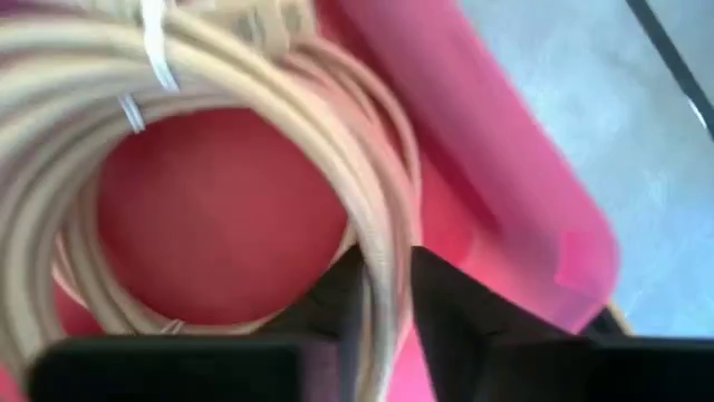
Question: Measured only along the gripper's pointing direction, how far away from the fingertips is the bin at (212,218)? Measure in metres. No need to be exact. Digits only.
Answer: 0.04

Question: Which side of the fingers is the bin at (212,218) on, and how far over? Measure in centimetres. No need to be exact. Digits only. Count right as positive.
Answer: -7

